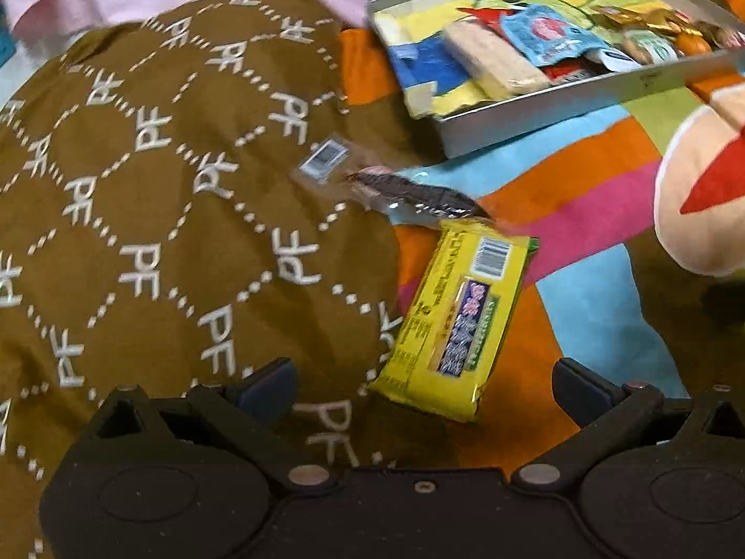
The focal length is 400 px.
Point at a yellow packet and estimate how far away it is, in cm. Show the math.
Location: (439, 365)
Edges: (412, 301), (504, 334)
Apparent size = sqrt((504 - 412)^2 + (334 - 301)^2) = 98 px
True size: about 4.9 cm
Depth = focal length * true size / apparent size = 400 * 4.9 / 98 = 20.0 cm
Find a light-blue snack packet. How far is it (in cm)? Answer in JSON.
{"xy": [539, 32], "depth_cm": 26.4}
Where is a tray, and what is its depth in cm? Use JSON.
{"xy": [471, 130], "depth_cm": 24.1}
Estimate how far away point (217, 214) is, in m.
0.197
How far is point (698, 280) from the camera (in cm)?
20.7
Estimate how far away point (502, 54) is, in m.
0.258
